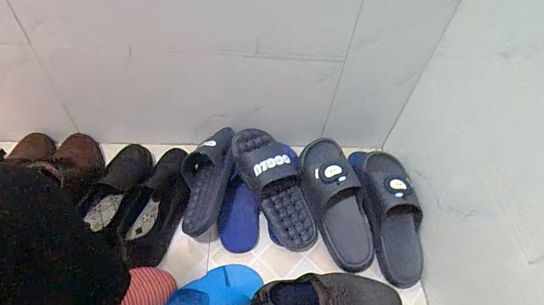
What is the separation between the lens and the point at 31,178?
22.40 inches

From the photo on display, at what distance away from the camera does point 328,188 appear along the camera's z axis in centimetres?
69.7

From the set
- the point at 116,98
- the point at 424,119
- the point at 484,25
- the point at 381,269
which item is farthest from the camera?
the point at 116,98

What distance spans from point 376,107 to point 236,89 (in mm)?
332

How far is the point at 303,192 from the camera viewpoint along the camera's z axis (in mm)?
713

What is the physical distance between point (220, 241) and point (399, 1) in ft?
1.94

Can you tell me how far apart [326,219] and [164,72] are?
1.628 feet

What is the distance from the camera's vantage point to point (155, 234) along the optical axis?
702mm

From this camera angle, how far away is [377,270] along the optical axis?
69.8cm

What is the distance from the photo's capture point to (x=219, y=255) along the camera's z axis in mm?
727

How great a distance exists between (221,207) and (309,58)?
1.199 ft

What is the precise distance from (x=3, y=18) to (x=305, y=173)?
0.65m

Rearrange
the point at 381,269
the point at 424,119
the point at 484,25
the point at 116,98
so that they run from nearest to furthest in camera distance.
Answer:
the point at 484,25 → the point at 381,269 → the point at 424,119 → the point at 116,98

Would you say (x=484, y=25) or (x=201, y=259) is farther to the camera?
(x=201, y=259)

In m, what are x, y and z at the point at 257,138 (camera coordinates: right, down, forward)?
(-0.033, -0.032, 0.766)

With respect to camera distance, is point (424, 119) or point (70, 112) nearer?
point (424, 119)

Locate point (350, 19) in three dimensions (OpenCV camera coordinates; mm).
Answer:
(147, -247, 633)

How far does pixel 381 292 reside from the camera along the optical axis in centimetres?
66.4

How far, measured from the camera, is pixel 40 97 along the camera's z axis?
35.09 inches

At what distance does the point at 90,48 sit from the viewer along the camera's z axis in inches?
30.00

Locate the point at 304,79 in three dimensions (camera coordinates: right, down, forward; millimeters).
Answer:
(71, -161, 746)

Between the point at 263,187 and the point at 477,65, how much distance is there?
1.582 ft

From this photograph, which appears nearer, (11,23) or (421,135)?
(11,23)
